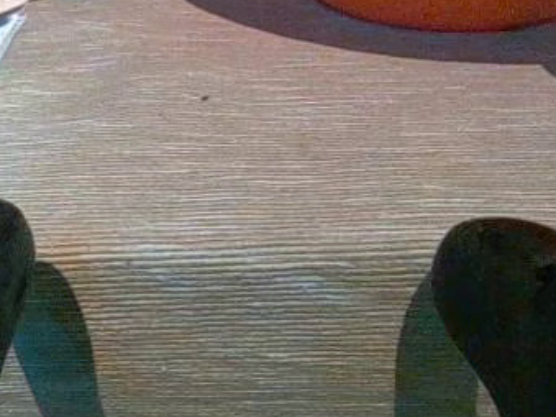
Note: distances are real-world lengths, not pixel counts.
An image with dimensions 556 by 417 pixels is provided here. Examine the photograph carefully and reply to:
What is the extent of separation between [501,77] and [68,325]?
0.426ft

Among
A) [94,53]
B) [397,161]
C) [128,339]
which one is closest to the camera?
[128,339]

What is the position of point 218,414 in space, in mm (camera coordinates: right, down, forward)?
(-13, 44, 143)

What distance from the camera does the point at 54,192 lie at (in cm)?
13.5

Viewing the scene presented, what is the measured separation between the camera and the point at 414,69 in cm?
18.8

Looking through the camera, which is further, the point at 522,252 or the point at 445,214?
the point at 445,214

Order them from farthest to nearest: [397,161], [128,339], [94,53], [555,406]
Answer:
1. [94,53]
2. [397,161]
3. [128,339]
4. [555,406]

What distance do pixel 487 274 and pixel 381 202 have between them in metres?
0.043

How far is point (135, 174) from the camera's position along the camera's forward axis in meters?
0.141

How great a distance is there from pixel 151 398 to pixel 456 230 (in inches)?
2.86

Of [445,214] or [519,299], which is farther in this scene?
[445,214]

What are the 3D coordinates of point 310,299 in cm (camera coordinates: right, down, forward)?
(0.6, 1.7, 12.5)

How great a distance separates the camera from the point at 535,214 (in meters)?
0.136

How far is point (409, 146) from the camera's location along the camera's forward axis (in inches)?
6.06

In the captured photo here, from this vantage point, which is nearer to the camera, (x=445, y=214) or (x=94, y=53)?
(x=445, y=214)

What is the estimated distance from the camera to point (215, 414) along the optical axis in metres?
0.143

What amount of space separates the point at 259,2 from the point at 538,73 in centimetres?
9.5

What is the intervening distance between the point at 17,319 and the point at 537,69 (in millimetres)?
154

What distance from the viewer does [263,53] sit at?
19.6cm

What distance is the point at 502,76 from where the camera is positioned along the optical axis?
0.185 metres

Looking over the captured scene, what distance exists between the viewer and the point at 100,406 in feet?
0.459

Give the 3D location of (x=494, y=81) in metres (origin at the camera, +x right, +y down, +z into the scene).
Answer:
(0.056, -0.034, 0.183)

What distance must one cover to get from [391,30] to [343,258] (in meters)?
0.110
